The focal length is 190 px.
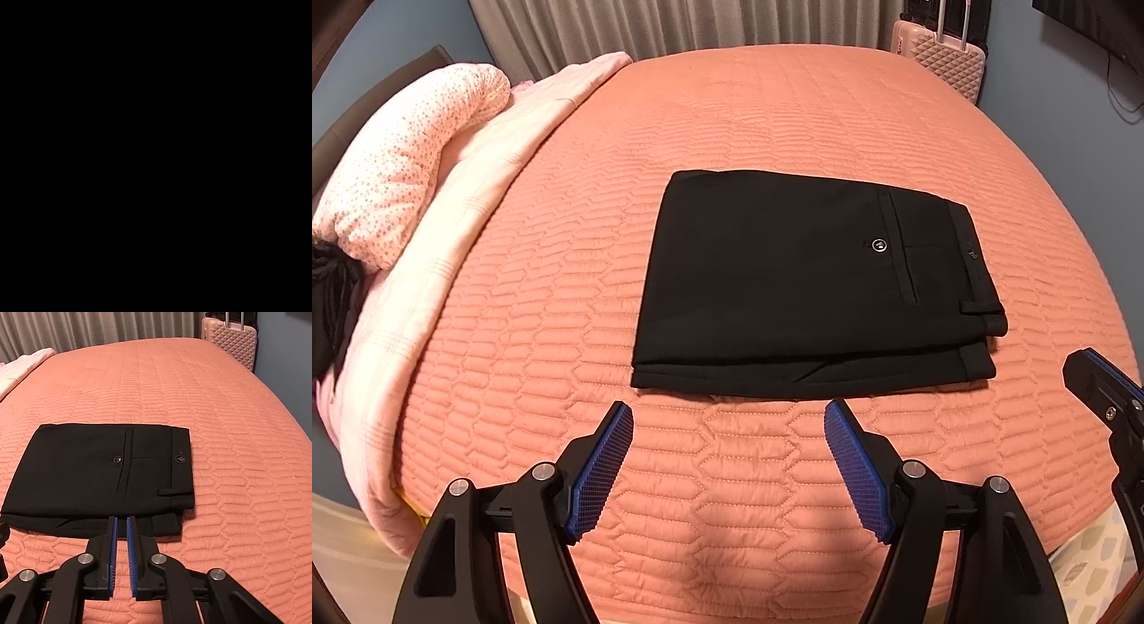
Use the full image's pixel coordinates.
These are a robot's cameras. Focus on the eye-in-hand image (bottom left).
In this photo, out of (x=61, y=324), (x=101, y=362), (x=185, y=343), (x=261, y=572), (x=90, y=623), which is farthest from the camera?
(x=61, y=324)

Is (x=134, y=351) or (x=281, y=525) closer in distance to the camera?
(x=281, y=525)

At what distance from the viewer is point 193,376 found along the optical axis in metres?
0.67

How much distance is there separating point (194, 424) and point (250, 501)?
8.97 inches

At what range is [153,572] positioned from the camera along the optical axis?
8.0 cm

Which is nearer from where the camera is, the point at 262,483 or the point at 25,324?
the point at 262,483

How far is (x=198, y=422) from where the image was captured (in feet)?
1.50

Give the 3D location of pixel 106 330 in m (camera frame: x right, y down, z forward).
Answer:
(-0.395, -1.312, 1.443)

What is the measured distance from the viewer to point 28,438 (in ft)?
1.46

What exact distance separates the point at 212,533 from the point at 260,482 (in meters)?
0.15

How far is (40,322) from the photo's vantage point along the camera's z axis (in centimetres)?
124.1

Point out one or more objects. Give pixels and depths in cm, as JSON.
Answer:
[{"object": "pink suitcase", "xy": [230, 343], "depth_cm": 128.1}]

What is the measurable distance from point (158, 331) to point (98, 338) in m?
0.58

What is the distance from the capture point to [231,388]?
1.971 feet

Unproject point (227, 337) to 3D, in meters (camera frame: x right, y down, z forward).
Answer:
(0.643, -1.059, 1.244)

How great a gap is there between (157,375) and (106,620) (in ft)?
2.39

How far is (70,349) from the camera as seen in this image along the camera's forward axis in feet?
5.02

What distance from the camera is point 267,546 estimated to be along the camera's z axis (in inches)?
9.94
